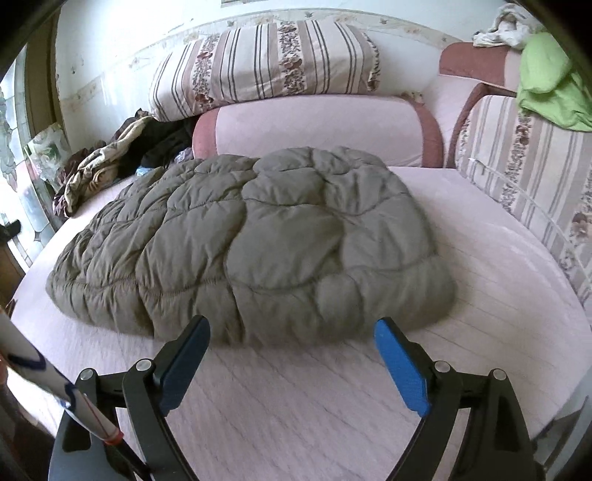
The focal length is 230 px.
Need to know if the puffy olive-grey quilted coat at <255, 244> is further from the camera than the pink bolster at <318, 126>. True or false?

False.

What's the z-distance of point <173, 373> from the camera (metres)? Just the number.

0.068

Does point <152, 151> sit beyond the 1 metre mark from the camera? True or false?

False.

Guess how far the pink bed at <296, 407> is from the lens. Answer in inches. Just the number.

6.5

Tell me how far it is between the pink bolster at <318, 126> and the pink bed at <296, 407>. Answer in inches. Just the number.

25.3

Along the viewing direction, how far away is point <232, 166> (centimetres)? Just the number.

31.6

